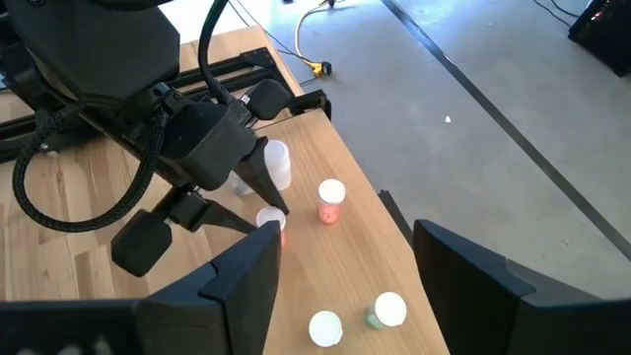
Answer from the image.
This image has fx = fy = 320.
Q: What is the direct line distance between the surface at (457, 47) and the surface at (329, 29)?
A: Around 84.2 centimeters.
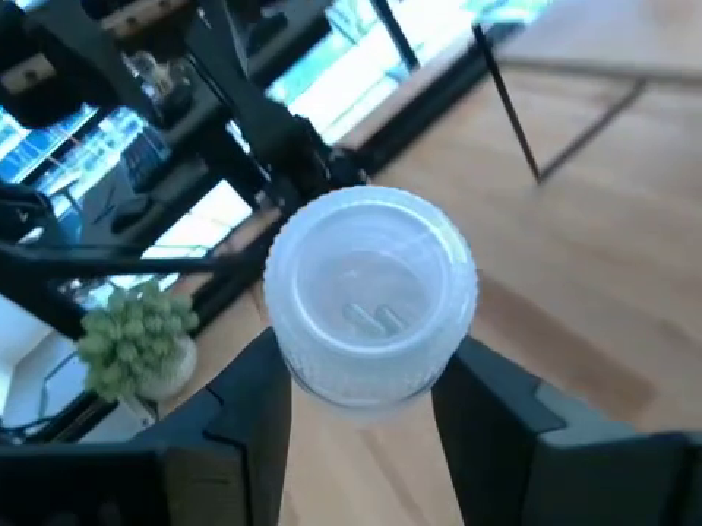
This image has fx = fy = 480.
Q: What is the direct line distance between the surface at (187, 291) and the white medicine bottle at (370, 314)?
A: Around 67.9 centimeters.
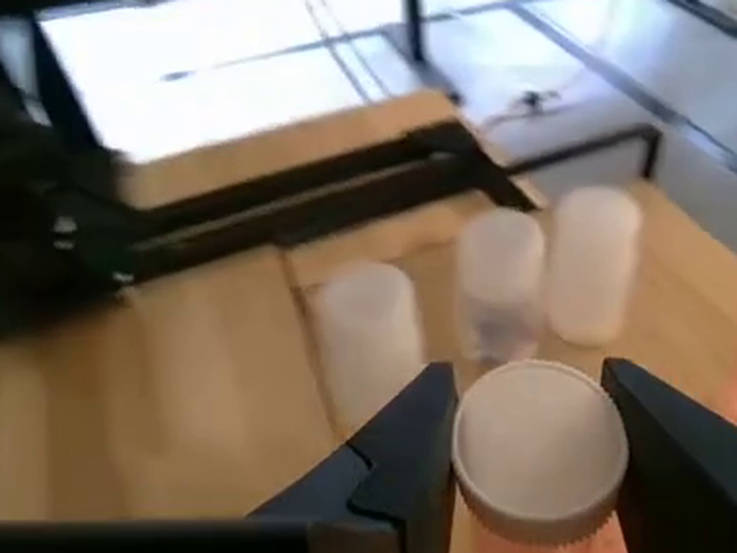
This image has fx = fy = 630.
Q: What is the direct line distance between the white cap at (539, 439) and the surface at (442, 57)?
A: Around 273.1 centimeters.
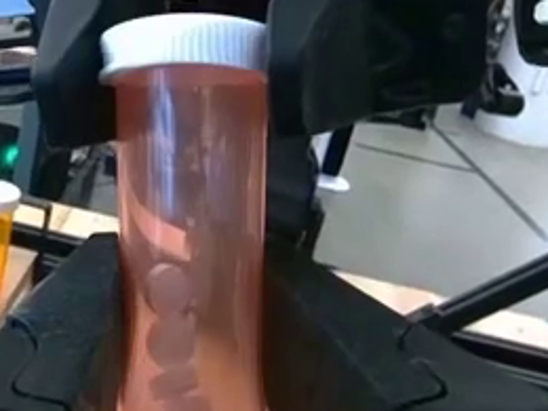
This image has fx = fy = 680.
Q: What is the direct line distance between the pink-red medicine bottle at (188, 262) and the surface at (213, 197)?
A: Around 0.9 centimeters.
